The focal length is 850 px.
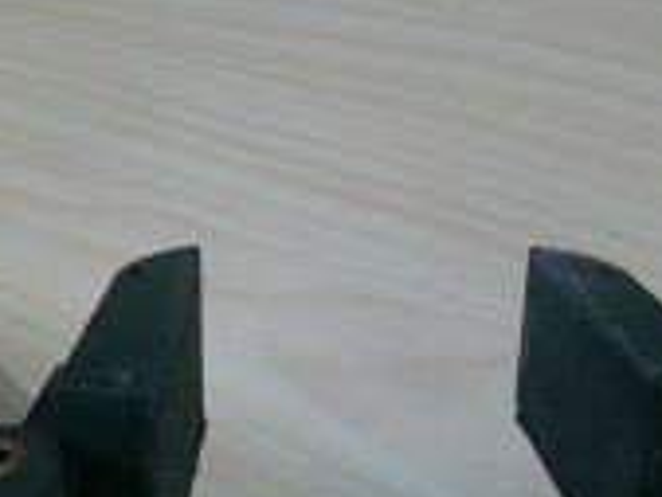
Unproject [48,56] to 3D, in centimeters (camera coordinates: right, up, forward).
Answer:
(-9.3, 6.3, 27.8)

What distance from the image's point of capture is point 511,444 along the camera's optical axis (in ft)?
0.579

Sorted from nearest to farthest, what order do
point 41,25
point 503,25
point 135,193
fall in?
point 135,193 → point 503,25 → point 41,25

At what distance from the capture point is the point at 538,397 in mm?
98

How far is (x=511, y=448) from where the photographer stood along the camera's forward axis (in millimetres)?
176

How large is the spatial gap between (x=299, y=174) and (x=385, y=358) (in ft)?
0.207

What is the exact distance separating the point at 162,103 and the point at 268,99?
0.033 meters

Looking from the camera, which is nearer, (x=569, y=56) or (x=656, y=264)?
(x=656, y=264)

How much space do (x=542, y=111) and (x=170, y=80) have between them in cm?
11.2

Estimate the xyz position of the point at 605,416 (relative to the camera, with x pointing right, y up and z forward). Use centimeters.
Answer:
(2.6, -1.6, 8.1)

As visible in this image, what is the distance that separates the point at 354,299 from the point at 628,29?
0.398 feet

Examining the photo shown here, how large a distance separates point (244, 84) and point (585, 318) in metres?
0.188

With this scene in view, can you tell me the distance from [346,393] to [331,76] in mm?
107

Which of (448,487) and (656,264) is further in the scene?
(656,264)

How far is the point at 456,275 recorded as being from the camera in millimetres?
205

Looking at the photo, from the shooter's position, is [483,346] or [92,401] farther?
[483,346]

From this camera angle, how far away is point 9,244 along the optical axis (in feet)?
0.747

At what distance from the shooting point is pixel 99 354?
77 mm

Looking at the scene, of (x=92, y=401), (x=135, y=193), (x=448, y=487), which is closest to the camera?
(x=92, y=401)

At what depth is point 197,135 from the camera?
0.246 m

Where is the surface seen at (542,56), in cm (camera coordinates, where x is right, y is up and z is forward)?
(6.1, 5.5, 24.9)

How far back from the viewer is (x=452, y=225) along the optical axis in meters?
0.214

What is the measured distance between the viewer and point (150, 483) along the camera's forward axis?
7.2cm
